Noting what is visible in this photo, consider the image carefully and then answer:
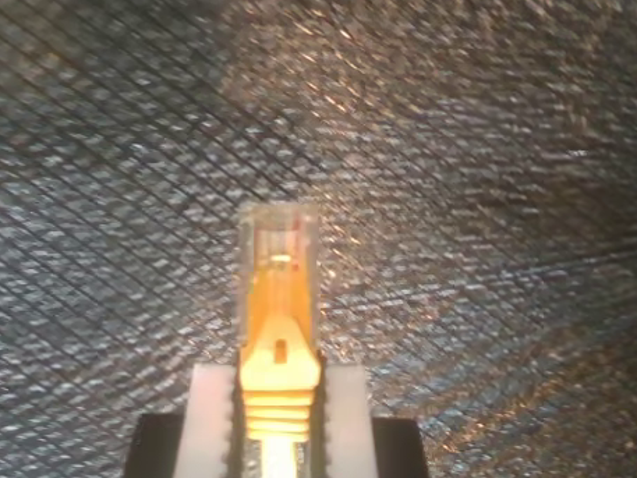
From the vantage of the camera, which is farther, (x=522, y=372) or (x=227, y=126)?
(x=522, y=372)

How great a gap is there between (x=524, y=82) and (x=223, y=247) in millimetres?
155

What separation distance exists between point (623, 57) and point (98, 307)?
262mm

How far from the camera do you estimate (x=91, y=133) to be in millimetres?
368

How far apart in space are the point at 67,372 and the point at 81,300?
3.3 cm

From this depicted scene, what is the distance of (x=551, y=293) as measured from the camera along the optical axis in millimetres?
400

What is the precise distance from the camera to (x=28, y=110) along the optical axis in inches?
14.32

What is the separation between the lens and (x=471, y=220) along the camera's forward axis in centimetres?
39.3

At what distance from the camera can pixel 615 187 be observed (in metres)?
0.398

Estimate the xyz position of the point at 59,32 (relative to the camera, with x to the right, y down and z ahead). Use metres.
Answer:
(-0.112, -0.089, 0.360)

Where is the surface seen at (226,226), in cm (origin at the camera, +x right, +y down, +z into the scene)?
(-4.1, -0.6, 38.1)

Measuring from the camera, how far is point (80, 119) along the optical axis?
14.44 inches

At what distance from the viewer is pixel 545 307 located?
1.314ft

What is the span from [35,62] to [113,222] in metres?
0.077

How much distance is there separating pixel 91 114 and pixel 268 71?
3.15 inches

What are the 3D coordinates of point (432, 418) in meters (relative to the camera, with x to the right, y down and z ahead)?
(0.053, 0.083, 0.401)

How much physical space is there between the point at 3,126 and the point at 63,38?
46 millimetres

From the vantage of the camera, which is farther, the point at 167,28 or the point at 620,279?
the point at 620,279

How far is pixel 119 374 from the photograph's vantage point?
1.258ft

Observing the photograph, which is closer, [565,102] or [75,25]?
[75,25]

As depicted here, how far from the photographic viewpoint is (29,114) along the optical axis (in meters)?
0.364
